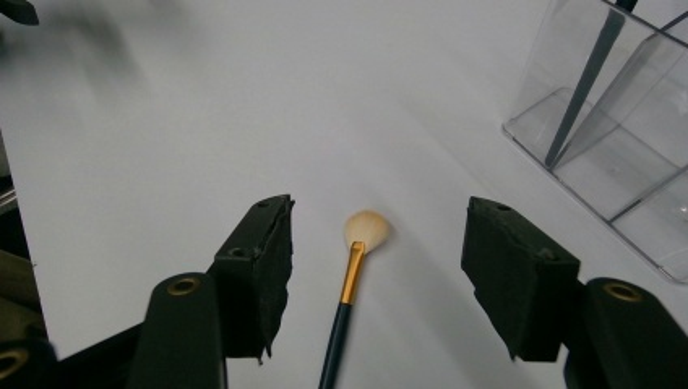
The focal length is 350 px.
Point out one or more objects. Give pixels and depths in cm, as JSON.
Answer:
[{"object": "brush", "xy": [349, 284], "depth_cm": 19.1}]

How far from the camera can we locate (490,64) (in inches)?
9.87

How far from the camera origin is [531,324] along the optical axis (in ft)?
0.235

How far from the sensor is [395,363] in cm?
17.6

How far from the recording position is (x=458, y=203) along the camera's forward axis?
0.682 feet

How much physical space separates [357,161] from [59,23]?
36.7 centimetres

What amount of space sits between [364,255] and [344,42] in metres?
0.178

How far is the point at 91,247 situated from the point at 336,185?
172 millimetres

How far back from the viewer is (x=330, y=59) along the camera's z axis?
0.912ft

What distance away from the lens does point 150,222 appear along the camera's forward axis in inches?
9.38

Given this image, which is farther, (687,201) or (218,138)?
(218,138)

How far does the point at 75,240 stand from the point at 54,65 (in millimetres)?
204

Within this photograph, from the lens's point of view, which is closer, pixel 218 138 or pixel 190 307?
pixel 190 307

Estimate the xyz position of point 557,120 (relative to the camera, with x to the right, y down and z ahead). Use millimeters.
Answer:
(110, -38, 180)

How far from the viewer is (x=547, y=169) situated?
20.7 cm

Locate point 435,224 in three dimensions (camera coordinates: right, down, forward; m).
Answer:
(0.053, 0.017, 0.205)

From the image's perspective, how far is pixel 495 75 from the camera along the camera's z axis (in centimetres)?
24.6

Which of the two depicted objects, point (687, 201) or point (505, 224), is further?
point (687, 201)
